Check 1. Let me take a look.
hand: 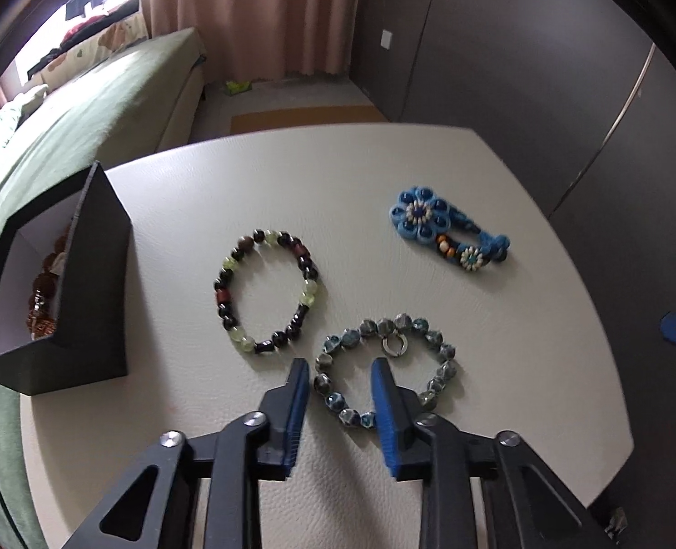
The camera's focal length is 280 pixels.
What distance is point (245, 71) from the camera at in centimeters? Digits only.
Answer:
113.0
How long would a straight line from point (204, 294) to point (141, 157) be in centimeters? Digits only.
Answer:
45.0
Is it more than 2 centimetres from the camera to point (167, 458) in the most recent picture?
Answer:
yes
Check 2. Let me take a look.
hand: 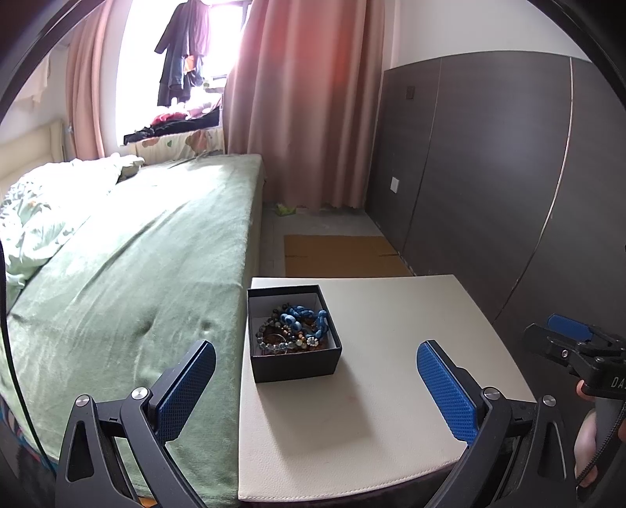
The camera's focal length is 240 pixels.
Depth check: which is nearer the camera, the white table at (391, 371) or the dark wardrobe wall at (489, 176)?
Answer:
white table
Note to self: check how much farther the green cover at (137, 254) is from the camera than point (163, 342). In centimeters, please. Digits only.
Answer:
17.2
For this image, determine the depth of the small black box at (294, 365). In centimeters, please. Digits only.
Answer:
26.0
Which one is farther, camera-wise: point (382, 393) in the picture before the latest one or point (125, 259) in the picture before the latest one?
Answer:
point (125, 259) in the picture before the latest one
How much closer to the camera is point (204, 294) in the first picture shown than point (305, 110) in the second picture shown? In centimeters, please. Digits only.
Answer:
116.9
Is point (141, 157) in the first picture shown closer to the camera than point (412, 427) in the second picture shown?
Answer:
no
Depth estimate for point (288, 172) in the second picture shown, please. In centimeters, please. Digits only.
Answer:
154.2
